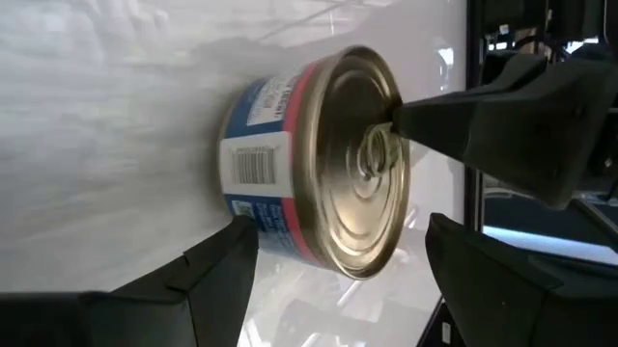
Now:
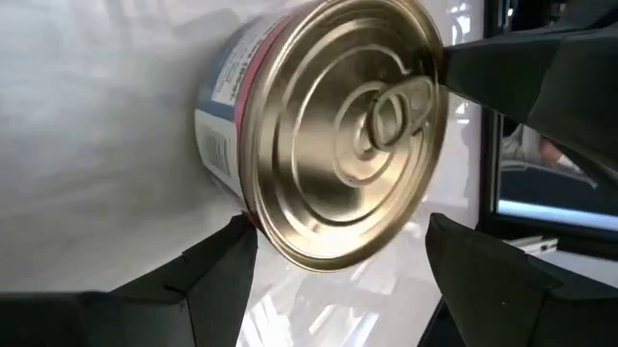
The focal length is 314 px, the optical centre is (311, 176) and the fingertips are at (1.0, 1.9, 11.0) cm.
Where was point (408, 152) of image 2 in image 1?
[389, 182]
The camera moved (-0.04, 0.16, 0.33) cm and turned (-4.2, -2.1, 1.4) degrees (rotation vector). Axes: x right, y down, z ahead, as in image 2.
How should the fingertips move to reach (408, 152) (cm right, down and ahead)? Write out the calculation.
Match in image 1: (389, 182)
Lens distortion: small
Corrected for the turn = (389, 182) rotated by (4.2, 2.1, -1.4) degrees = (401, 157)
Shift in x = 401 - 408 = -7 px, too small to triangulate
Depth by eye ≈ 11.5 cm
Right of the camera = (x - centre x) * depth / focal length = (408 - 311) * 11.5 / 314 = 3.6 cm
Down from the camera = (y - centre y) * depth / focal length = (152 - 176) * 11.5 / 314 = -0.9 cm
Offset = (right, down, depth) - fingertips = (3.6, -0.9, 11.5) - (1.0, 1.9, 11.0) = (2.6, -2.8, 0.5) cm
Is that point where the fingertips would close? no
